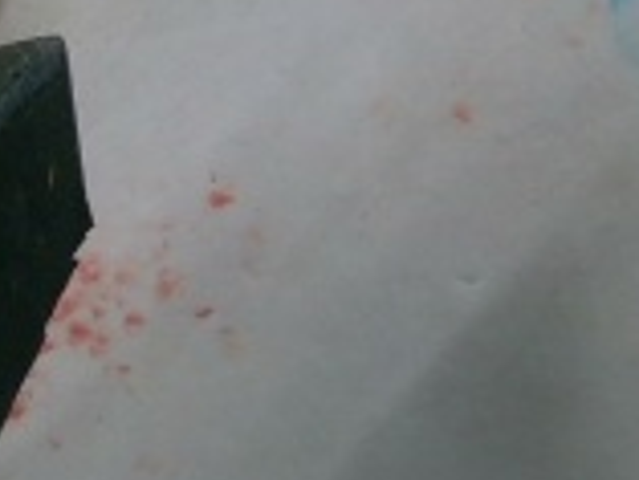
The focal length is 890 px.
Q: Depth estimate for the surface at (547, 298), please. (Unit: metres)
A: Looks like 0.137 metres.
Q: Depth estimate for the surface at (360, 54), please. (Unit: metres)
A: Looks like 0.163 metres.
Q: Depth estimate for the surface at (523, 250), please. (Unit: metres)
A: Looks like 0.141 metres.
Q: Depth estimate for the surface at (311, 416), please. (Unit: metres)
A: Looks like 0.141 metres.
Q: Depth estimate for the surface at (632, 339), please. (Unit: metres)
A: Looks like 0.131 metres.
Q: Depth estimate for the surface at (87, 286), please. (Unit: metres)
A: Looks like 0.162 metres.
